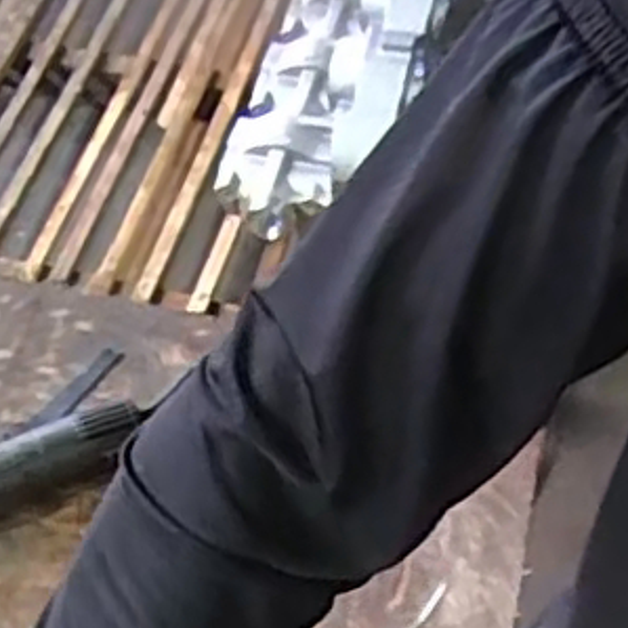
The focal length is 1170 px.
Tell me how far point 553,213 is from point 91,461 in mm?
876

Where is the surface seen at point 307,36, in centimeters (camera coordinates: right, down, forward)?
(-1.3, -44.0, 188.0)

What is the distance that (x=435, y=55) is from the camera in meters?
1.647

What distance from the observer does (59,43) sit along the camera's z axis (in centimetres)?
221.5

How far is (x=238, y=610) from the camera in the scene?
14.33 inches

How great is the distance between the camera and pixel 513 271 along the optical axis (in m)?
0.299

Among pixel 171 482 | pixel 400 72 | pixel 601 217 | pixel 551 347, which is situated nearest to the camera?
pixel 601 217

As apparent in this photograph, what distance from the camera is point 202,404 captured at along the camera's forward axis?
1.175 feet

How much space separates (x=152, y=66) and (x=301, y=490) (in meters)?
1.869

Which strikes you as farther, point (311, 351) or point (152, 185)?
point (152, 185)

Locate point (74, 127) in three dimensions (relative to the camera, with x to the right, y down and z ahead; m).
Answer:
(-0.437, -0.342, 2.104)

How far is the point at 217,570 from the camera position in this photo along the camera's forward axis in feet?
1.165

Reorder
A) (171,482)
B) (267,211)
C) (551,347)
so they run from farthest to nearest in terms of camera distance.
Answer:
(267,211) > (171,482) > (551,347)

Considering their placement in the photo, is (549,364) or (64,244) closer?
(549,364)

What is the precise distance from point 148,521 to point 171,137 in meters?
1.698

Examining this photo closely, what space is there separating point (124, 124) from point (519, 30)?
1805 mm

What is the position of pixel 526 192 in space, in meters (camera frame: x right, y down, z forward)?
(0.050, -0.029, 0.290)

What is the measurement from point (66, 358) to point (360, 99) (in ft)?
1.870

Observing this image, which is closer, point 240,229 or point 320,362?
point 320,362

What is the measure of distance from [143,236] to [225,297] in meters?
0.216

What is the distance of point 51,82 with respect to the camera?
7.057 ft

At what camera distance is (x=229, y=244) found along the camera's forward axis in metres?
1.789

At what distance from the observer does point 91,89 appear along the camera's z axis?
213.8 cm
